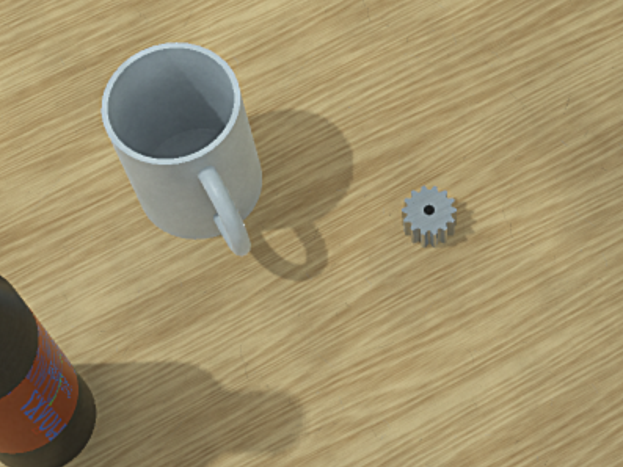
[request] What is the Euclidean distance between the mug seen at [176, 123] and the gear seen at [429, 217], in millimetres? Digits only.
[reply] 156
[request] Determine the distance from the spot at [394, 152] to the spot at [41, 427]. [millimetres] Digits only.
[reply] 253
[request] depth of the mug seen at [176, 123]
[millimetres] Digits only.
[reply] 808
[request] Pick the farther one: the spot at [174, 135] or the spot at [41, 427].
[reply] spot at [174, 135]
